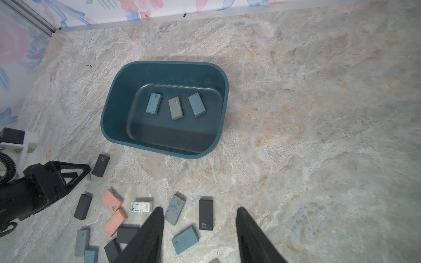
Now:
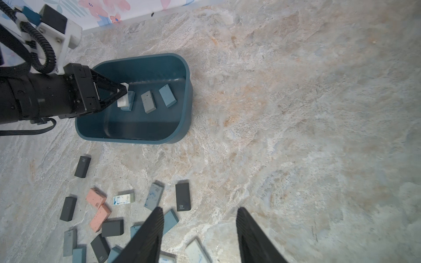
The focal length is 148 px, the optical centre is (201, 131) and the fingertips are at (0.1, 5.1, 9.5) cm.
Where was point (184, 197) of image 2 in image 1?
[208, 216]
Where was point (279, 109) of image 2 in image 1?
[319, 136]
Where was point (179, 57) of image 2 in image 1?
[218, 68]
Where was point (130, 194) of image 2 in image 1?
[149, 203]
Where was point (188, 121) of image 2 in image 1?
[219, 137]
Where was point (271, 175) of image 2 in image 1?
[305, 207]
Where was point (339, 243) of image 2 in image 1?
out of view
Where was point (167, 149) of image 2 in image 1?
[192, 161]
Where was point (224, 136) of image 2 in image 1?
[255, 156]
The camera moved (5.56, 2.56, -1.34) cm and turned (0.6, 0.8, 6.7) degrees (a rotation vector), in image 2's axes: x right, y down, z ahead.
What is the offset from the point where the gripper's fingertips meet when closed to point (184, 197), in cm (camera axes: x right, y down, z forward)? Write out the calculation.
In image 1: (208, 216)
Lens distortion: small
With the camera's turn undone = (208, 216) rotated by (-0.6, -0.8, -6.7) degrees = (216, 217)
Parallax in x = 216 − 184 = 32 px
Pixels from centre = 216 − 201 = 15 px
Depth = (focal length × move right − pixels from centre × move ahead) / parallax = (148 × 5.56 − 15 × (-1.34)) / 32 = (822.88 − (-20.1)) / 32 = 842.98 / 32 = 26.3 cm
Right of the camera ≈ -2.9 cm
Down from the camera ≈ 11.0 cm
From the fingertips = (right, down, depth) − fingertips = (-2.9, 11.0, 26.3) − (0.1, 5.1, 9.5) = (-3.0, 5.9, 16.8) cm
Would closing now pinch that exact spot? no
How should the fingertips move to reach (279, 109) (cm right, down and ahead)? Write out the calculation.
In image 1: (319, 136)
Lens distortion: small
With the camera's turn undone = (319, 136) rotated by (-0.6, -0.8, -6.7) degrees = (316, 124)
Parallax in x = 316 − 279 = 37 px
Pixels from centre = 316 − 201 = 115 px
Depth = (focal length × move right − pixels from centre × move ahead) / parallax = (148 × 5.56 − 115 × (-1.34)) / 37 = (822.88 − (-154.1)) / 37 = 976.98 / 37 = 26.4 cm
Right of the camera ≈ 14.0 cm
Down from the camera ≈ -3.8 cm
From the fingertips = (right, down, depth) − fingertips = (14.0, -3.8, 26.4) − (0.1, 5.1, 9.5) = (13.9, -8.9, 16.9) cm
Would closing now pinch that exact spot? no
